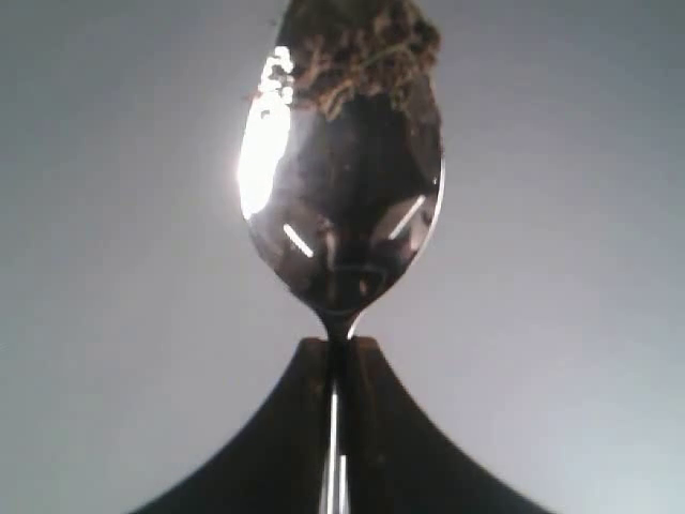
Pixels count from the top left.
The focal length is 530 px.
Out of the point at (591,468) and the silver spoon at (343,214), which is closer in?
silver spoon at (343,214)
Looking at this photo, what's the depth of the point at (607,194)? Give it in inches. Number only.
23.0
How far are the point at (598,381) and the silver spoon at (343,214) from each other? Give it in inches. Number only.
22.4
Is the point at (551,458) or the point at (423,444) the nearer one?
point at (423,444)
